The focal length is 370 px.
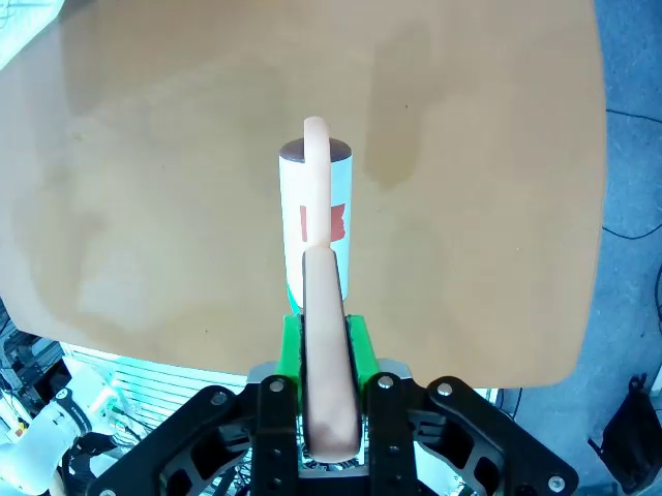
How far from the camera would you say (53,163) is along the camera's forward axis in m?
0.463

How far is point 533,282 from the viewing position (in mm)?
357

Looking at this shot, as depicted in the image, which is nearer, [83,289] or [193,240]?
[193,240]

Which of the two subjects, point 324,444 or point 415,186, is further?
point 415,186

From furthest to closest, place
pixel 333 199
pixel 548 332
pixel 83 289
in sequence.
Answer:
pixel 83 289, pixel 548 332, pixel 333 199

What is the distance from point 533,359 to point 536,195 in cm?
20.3

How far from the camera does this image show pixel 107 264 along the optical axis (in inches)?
19.97

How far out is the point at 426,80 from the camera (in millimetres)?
304

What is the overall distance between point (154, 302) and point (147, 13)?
1.295 feet

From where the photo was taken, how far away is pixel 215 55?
13.44 inches

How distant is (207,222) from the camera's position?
0.426 meters

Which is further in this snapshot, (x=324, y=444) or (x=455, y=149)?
(x=455, y=149)

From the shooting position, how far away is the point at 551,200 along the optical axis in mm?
317

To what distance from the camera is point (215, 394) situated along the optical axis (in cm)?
11.0

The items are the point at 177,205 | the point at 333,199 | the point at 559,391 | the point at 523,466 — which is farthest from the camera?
the point at 559,391

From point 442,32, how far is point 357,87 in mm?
94

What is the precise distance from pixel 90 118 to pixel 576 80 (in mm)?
571

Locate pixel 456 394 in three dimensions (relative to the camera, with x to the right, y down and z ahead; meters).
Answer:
(0.040, 0.045, 0.110)

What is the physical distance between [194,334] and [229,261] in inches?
5.90

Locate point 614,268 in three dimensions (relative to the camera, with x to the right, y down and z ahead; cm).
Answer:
(102.9, 4.8, 109.3)

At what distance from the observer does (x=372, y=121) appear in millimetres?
332

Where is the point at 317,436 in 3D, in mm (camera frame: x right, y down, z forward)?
(-5, 60, 114)

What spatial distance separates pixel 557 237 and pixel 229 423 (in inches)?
13.82
